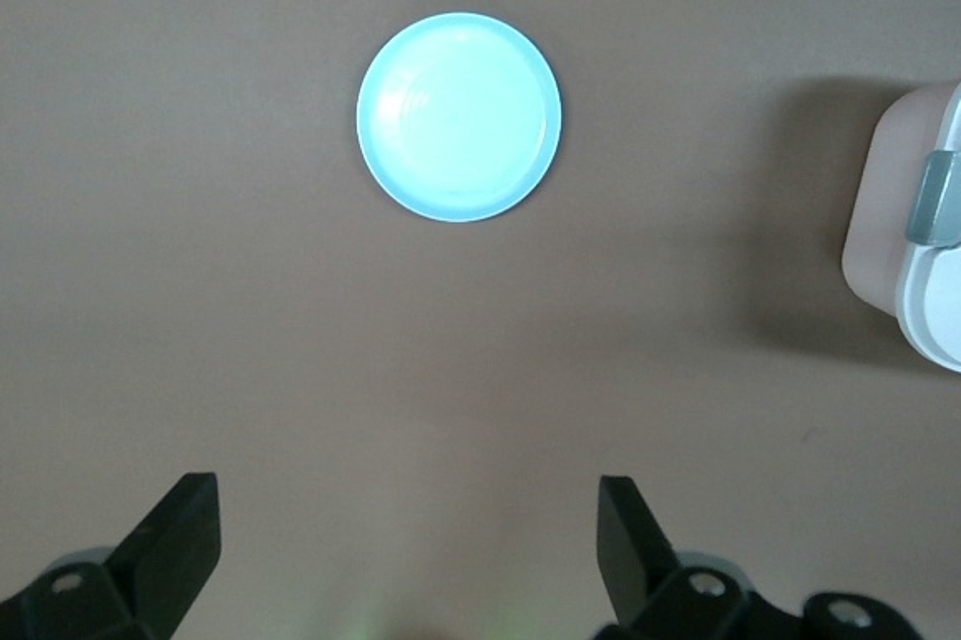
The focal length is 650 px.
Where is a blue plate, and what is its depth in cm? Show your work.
Pixel: (460, 103)
Endpoints: (458, 14), (458, 221)
Size in pixels = 221 - 14 = 207 px
Physical size ~ 18.4 cm
Depth = focal length * physical size / size in pixels = 650 * 18.4 / 207 = 57.8 cm
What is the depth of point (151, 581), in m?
0.118
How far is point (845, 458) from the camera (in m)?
0.628
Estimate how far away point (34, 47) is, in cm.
61.0
